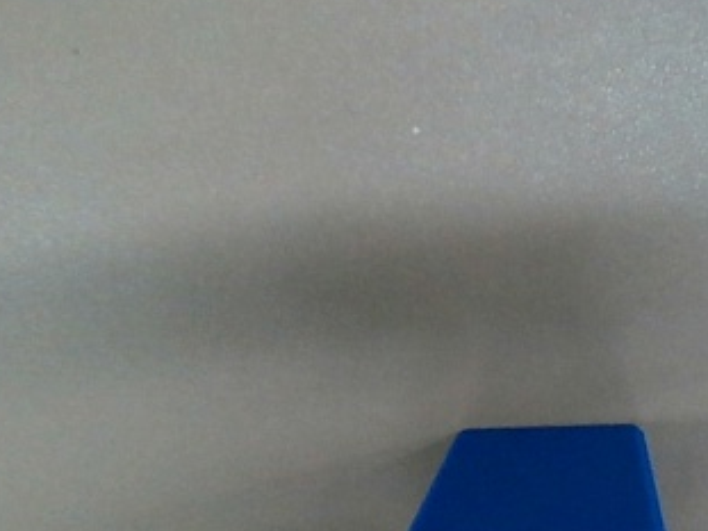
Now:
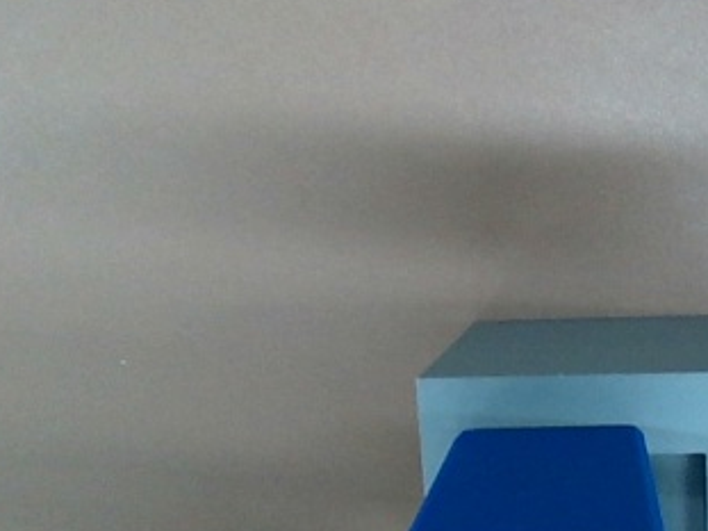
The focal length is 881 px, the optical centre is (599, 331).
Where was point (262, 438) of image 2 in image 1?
[651, 195]
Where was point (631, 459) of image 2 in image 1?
moved
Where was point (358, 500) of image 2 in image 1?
out of view
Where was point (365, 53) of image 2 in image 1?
out of view
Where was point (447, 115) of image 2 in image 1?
out of view
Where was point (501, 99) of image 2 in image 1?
out of view
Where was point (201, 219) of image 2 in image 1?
out of view
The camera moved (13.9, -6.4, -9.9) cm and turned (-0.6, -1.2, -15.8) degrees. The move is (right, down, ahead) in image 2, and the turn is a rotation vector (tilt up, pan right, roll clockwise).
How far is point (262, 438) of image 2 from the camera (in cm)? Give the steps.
In image 1: (651, 195)
Lens distortion: small
Without the rotation = (651, 195) rotated by (0.6, 1.2, 15.8) degrees = (706, 207)
Parallax in x = 706 - 262 = 444 px
Pixels from centre = 706 - 599 = 107 px
Depth = (focal length × move right - pixels from centre × move ahead) / parallax = (881 × 13.9 - 107 × (-9.9)) / 444 = (12245.9 - (-1059.3)) / 444 = 13305.2 / 444 = 30.0 cm
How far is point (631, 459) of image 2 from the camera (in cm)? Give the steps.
In image 1: it moved, so can't triangulate
Depth by eye ≈ 18.4 cm
